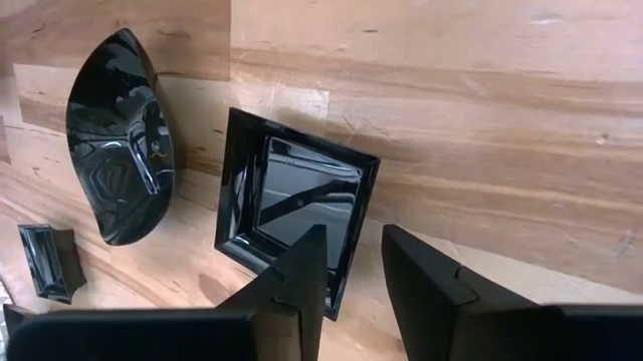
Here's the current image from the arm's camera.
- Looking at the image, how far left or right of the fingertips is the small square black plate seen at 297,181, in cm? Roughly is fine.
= left: 2
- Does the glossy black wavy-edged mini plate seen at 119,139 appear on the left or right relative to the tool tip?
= left
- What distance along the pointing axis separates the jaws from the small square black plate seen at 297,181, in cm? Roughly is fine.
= 2
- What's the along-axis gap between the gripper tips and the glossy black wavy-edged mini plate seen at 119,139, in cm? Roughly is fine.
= 6
